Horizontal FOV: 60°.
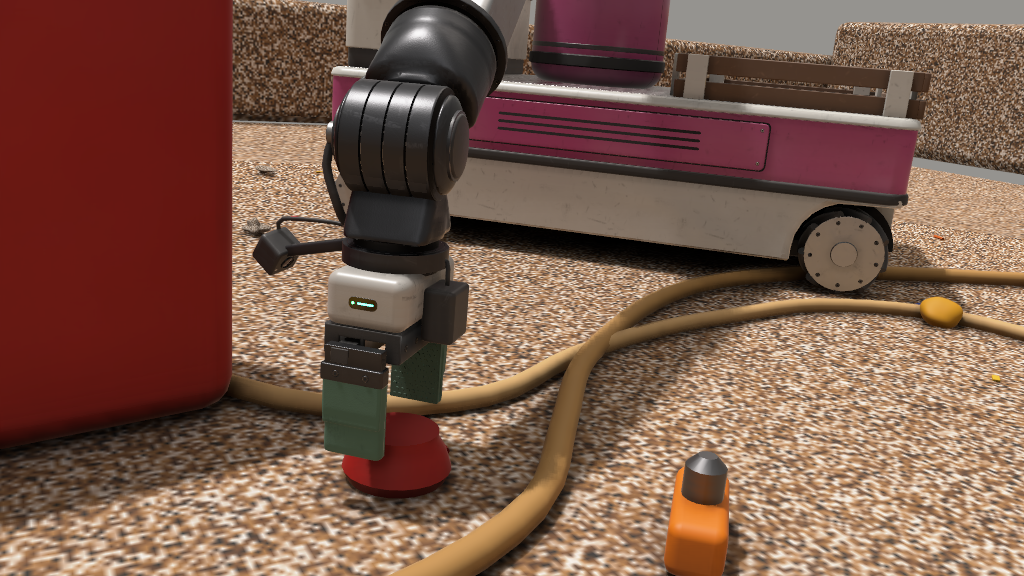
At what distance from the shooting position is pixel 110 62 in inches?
22.62

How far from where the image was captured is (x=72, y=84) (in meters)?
0.563

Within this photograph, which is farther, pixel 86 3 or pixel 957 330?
pixel 957 330

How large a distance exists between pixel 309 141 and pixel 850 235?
1.712 metres

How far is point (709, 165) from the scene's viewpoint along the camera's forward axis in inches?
48.85

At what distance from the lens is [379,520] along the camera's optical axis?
1.836 feet

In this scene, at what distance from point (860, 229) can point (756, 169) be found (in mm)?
163

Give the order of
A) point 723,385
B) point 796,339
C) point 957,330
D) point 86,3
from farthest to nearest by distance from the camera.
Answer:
point 957,330
point 796,339
point 723,385
point 86,3

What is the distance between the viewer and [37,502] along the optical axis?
0.547 meters

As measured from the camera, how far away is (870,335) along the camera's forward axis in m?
1.061

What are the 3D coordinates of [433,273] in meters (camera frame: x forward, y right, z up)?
(0.578, -0.051, 0.009)

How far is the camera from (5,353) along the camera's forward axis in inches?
22.68

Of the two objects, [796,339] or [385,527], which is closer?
[385,527]

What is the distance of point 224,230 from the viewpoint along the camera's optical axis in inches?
25.89

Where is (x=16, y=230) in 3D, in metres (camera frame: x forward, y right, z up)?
(0.563, -0.313, 0.036)

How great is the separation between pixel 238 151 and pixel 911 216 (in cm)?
161.7

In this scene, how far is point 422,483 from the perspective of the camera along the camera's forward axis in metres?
0.589

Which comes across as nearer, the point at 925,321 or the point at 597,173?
the point at 925,321

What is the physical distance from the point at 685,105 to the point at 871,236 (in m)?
0.310

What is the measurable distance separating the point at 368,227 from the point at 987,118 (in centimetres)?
353.6

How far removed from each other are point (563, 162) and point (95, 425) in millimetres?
807

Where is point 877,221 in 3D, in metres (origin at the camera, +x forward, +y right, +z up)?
(1.270, 0.522, 0.095)

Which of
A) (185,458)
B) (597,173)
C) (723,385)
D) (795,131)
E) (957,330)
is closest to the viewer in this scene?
(185,458)
